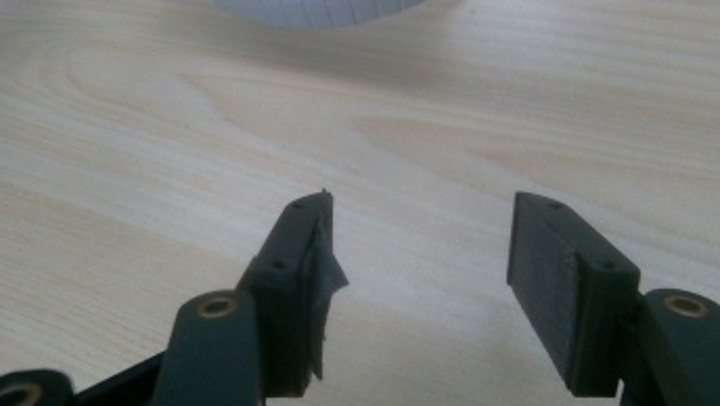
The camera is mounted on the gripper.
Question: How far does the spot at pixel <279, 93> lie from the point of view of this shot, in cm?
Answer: Approx. 19.1 cm.

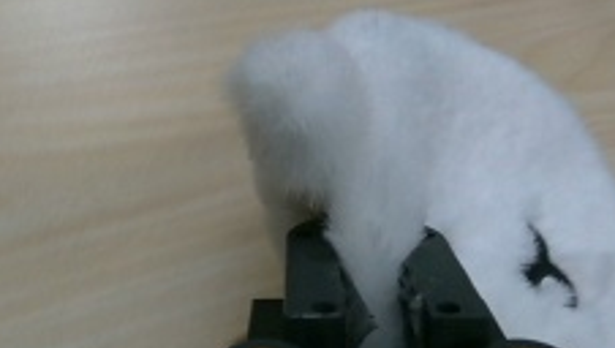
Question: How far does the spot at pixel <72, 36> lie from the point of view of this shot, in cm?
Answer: Approx. 19.8 cm.

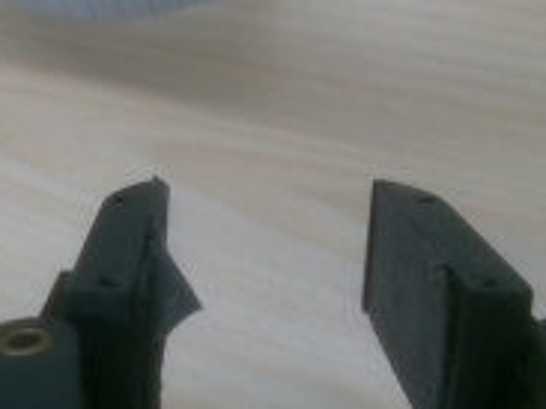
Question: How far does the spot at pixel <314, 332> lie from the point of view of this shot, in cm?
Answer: Approx. 16.4 cm.

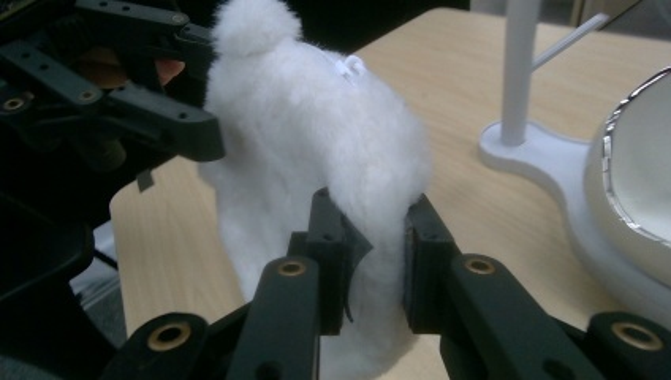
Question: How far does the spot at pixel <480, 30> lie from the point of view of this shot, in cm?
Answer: Approx. 48.7 cm.

